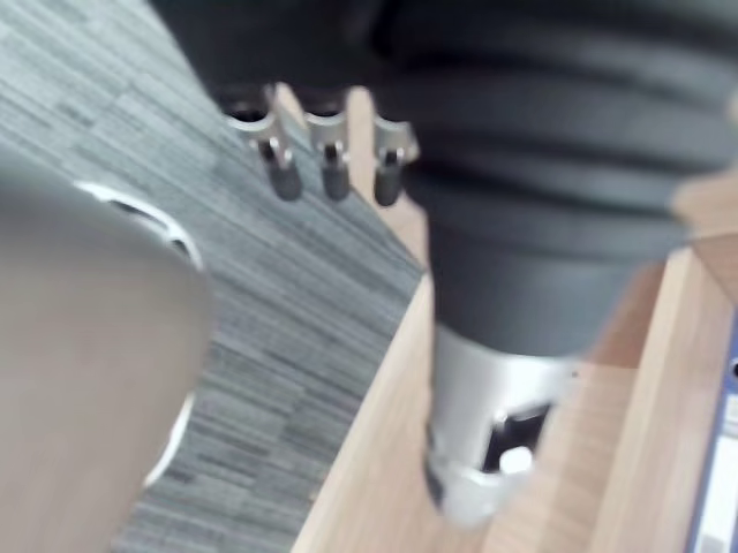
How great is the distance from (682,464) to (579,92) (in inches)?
17.52

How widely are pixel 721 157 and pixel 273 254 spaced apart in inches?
24.06

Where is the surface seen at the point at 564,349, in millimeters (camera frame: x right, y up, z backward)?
(50, -18, -95)

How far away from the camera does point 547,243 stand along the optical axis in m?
0.072

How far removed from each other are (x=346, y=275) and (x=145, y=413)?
54.3 centimetres

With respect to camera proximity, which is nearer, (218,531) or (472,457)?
(472,457)

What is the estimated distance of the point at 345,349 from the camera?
2.168ft

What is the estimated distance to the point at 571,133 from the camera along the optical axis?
0.041m

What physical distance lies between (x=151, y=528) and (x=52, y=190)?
23.35 inches

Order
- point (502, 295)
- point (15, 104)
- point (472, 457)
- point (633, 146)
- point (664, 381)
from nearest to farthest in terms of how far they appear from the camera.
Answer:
point (633, 146), point (502, 295), point (472, 457), point (664, 381), point (15, 104)

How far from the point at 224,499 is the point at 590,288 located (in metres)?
0.649

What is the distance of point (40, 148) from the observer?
0.477 metres

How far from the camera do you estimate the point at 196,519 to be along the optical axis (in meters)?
0.532

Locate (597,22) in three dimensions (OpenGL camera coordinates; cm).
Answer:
(2.2, 2.6, -3.5)

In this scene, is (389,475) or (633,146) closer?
(633,146)

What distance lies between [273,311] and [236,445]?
0.221 meters

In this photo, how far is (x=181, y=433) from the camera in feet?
1.745

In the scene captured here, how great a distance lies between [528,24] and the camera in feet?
0.121

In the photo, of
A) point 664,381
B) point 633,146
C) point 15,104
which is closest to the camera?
point 633,146

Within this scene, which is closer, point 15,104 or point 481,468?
point 481,468

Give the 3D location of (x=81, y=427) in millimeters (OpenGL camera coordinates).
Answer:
(-93, -45, -109)

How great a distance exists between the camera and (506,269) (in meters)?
0.081

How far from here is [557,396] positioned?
11.4 cm
